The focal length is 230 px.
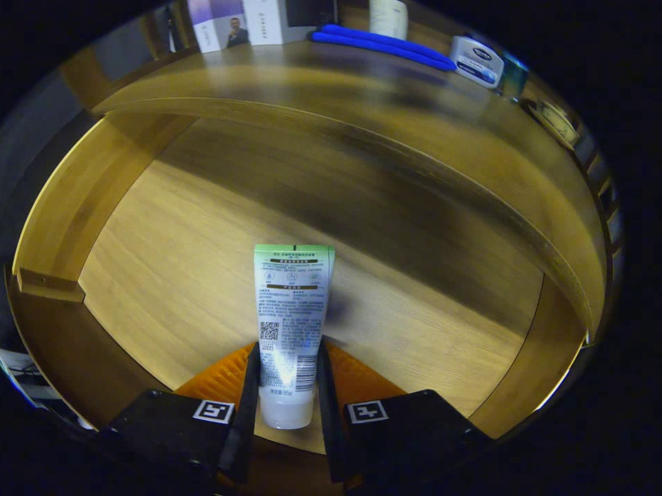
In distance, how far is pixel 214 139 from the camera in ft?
0.66

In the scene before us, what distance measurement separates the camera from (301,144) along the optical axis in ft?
0.67

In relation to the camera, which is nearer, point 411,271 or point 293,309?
point 293,309

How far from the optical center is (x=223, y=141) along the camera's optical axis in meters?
0.20

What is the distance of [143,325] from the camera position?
0.434 feet

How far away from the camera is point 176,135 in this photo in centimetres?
19.1

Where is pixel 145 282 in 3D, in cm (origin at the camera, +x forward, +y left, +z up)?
(14.5, 15.9, -3.4)

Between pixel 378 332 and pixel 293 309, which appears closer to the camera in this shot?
pixel 293 309

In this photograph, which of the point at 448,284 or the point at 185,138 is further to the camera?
the point at 185,138

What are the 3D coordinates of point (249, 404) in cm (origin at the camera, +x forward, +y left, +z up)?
(6.4, 2.9, -7.1)

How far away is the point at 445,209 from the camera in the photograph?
0.631 feet

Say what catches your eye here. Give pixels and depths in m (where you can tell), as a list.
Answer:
- pale container [387,17]
- wooden countertop [289,83]
- white squeeze tube [289,303]: 0.102 m
- wooden drawer [54,213]

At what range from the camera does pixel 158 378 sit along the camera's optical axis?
117 millimetres

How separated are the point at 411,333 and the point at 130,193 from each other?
0.32 m

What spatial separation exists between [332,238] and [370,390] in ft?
0.41

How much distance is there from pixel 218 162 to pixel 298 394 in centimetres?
23.4

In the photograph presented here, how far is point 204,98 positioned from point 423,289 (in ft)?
0.64

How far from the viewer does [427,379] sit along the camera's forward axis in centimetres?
14.2
